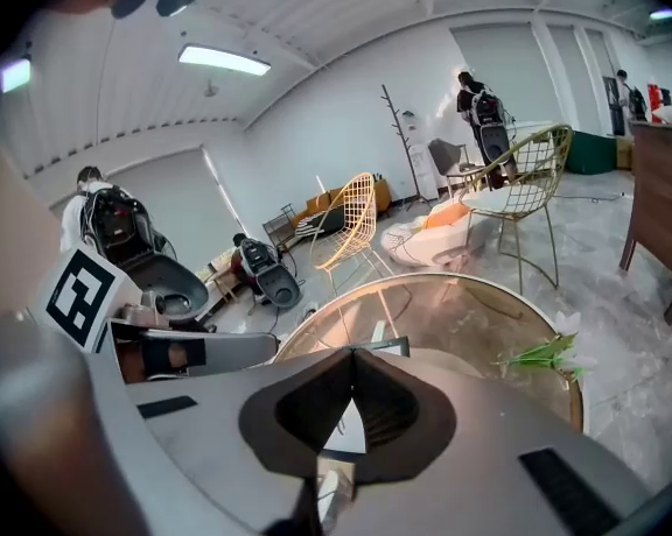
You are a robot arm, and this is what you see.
[request] Distance between pixel column 380, row 121 and pixel column 233, row 168 please
(in m)
[reply] 2.76 meters
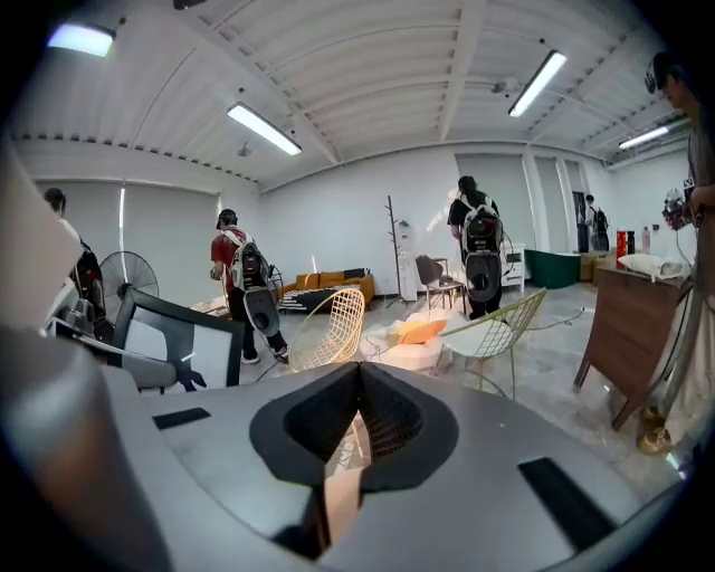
[request] Distance between pixel column 499, row 336 and pixel column 293, row 211 please
(in m)
[reply] 3.77 meters
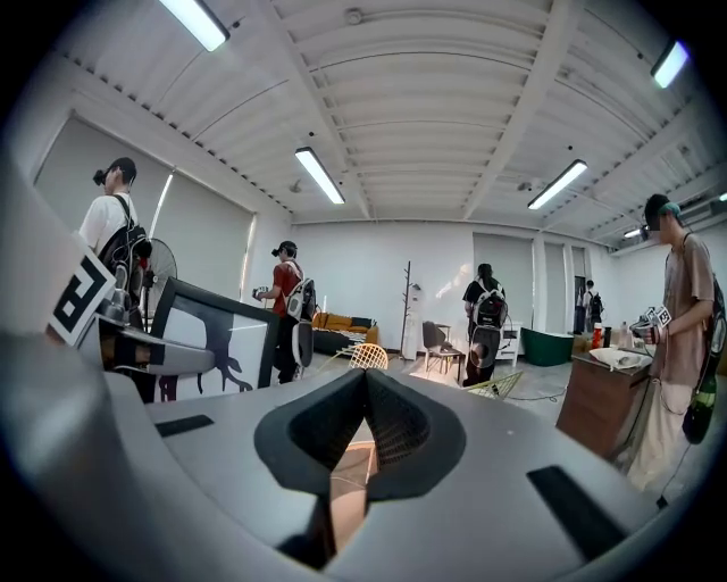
[request] Distance between pixel column 210, row 240 and pixel column 276, row 246 please
(in m)
[reply] 1.45 meters
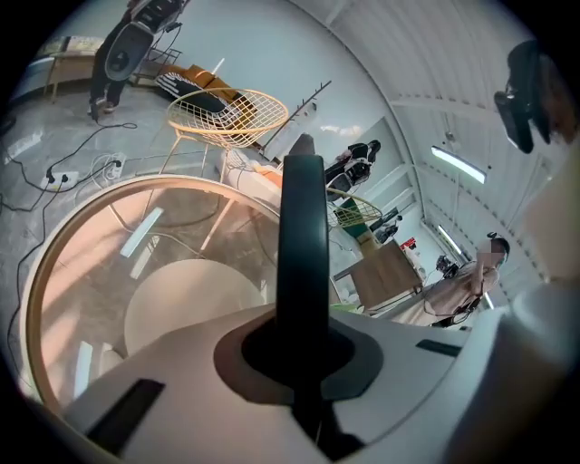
[request] Distance between pixel column 411, row 188 and pixel column 246, row 178 please
(in m)
[reply] 4.79 meters
